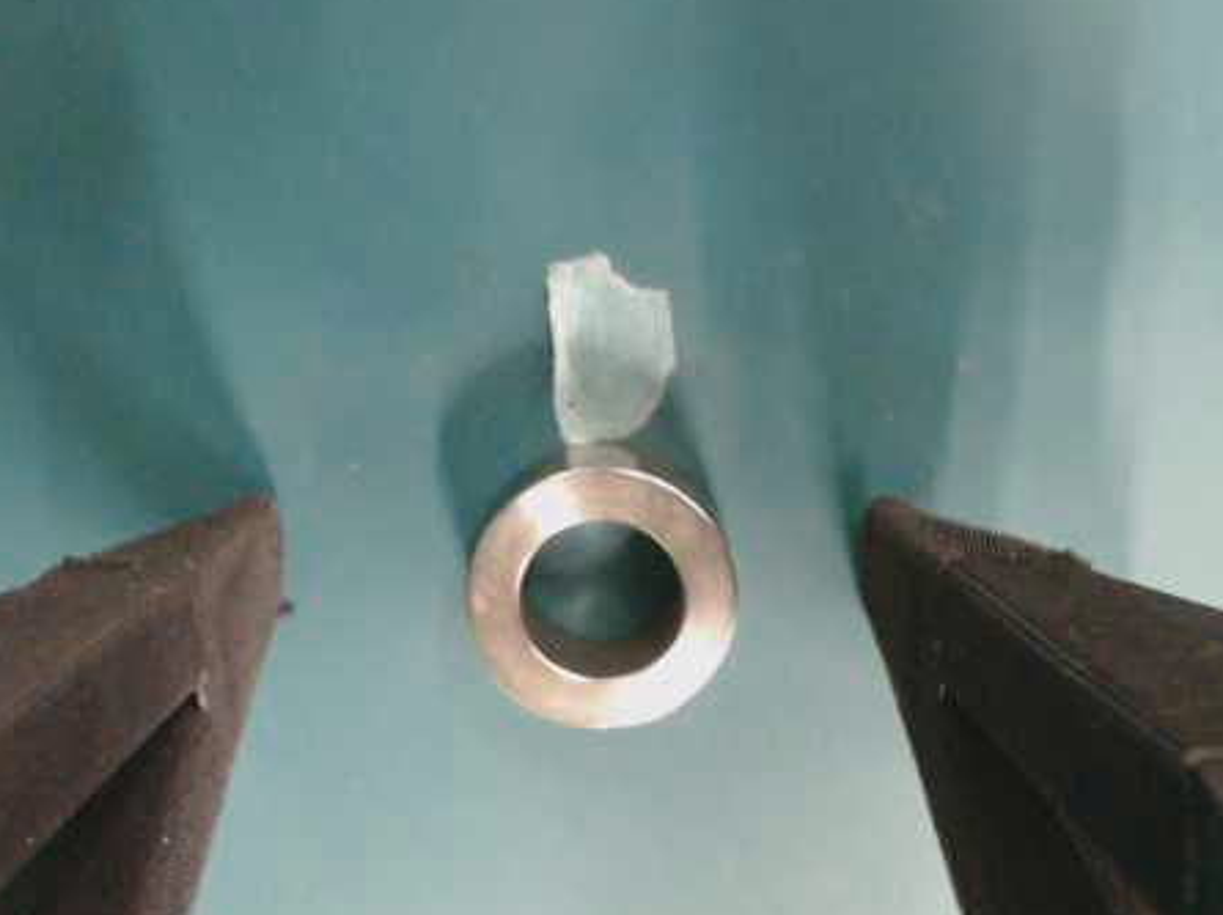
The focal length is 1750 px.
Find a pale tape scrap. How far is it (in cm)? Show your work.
Pixel: (608, 344)
Opposite edges: (606, 255), (619, 442)
Apparent size = sqrt((619 - 606)**2 + (442 - 255)**2) = 187 px
Physical size ~ 1.6 cm
Distance from the camera = focal length * physical size / apparent size = 1750 * 1.6 / 187 = 15.0 cm
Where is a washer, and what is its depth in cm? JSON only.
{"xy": [603, 594], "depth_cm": 15.8}
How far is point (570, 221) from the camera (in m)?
0.147
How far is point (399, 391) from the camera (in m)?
0.151
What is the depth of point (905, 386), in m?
0.152
